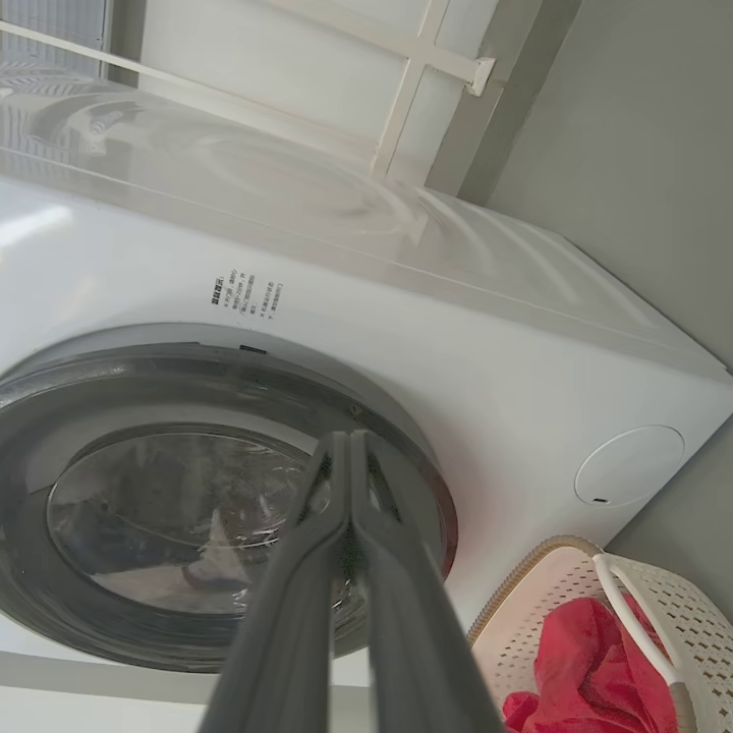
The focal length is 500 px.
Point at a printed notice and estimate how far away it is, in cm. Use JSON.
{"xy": [246, 293], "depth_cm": 33.4}
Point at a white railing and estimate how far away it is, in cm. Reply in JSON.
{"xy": [413, 47], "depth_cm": 92.0}
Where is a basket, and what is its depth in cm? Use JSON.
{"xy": [722, 688], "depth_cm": 32.4}
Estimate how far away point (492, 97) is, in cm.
91.9
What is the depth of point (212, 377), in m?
0.320
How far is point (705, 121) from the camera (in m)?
0.552
